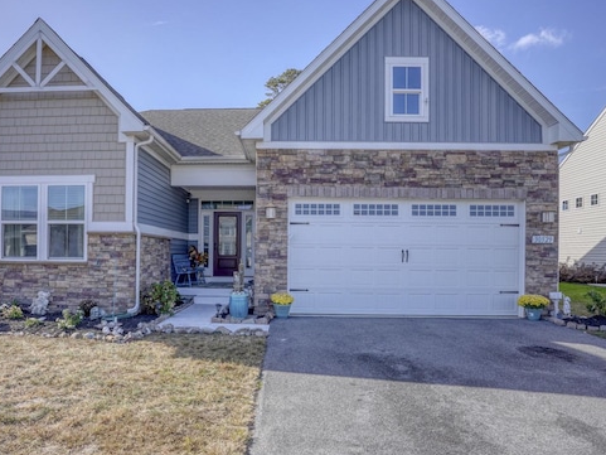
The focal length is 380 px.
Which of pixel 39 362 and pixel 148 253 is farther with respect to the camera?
pixel 148 253

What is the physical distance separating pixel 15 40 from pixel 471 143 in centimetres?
997

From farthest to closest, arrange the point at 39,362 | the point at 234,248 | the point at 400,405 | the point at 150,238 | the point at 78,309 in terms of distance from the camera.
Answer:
the point at 234,248
the point at 150,238
the point at 78,309
the point at 39,362
the point at 400,405

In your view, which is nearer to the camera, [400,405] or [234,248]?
[400,405]

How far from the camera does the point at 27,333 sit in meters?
6.26

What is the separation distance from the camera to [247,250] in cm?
1206

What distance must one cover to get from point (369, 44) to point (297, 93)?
6.35 ft

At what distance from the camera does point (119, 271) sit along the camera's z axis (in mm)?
7650

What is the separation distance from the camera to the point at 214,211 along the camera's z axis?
12.2 meters

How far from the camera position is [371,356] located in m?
5.77

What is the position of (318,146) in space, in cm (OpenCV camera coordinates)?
(29, -178, 856)

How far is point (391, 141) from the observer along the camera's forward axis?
875 centimetres

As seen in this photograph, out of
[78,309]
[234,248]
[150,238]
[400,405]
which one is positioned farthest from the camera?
[234,248]

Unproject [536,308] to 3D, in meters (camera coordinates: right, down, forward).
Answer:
(4.98, 1.76, 8.72)

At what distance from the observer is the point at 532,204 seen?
9066 millimetres

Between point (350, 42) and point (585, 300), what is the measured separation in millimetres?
10106

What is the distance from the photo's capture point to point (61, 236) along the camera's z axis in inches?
304

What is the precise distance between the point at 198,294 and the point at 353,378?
20.6ft

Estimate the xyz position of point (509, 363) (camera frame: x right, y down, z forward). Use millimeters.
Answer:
(2907, 1951, 5680)

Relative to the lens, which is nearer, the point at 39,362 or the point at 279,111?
the point at 39,362

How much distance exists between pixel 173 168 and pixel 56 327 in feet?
17.3

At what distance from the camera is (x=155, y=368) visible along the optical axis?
474 centimetres

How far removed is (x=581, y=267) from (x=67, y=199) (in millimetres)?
20661
